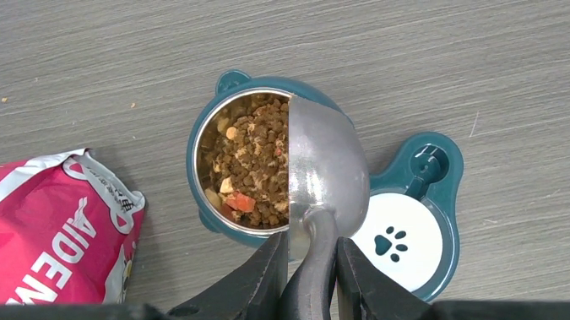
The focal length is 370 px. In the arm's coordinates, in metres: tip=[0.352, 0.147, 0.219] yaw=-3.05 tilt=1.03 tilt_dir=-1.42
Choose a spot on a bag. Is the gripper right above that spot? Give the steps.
Bag: pixel (50, 214)
Going straight down, the gripper lands at: (309, 245)
Offset right in the image ≈ -0.199 m
Offset up in the image ≈ 0.024 m
Image right, in the arm's axes = (cos(yaw), sin(yaw)) = (cos(-3.05), sin(-3.05)) = (-0.996, -0.091)
Image up, in the arm's axes = (-sin(yaw), cos(yaw)) = (0.091, -0.996)
Move = offset right × image right + offset up × image up = -0.199 × (-0.996, -0.091) + 0.024 × (0.091, -0.996) = (0.200, -0.006) m
Target = tip + move = (0.352, 0.147) + (0.200, -0.006) = (0.552, 0.141) m
Length of the move = √(0.200² + (-0.006)²) = 0.200 m
Lined up (within 0.02 m)? 0.200 ≥ 0.02, so no
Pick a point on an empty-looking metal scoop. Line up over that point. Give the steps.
Empty-looking metal scoop: pixel (326, 154)
Going straight down, the gripper lands at: (309, 245)
Offset right in the image ≈ 0.007 m
Offset up in the image ≈ 0.042 m
Image right, in the arm's axes = (cos(yaw), sin(yaw)) = (cos(-3.05), sin(-3.05)) = (-0.996, -0.091)
Image up, in the arm's axes = (-sin(yaw), cos(yaw)) = (0.091, -0.996)
Move = offset right × image right + offset up × image up = 0.007 × (-0.996, -0.091) + 0.042 × (0.091, -0.996) = (-0.003, -0.042) m
Target = tip + move = (0.352, 0.147) + (-0.003, -0.042) = (0.349, 0.105) m
Length of the move = √((-0.003)² + (-0.042)²) = 0.042 m
Lined up already (within 0.02 m)? 0.042 ≥ 0.02, so no
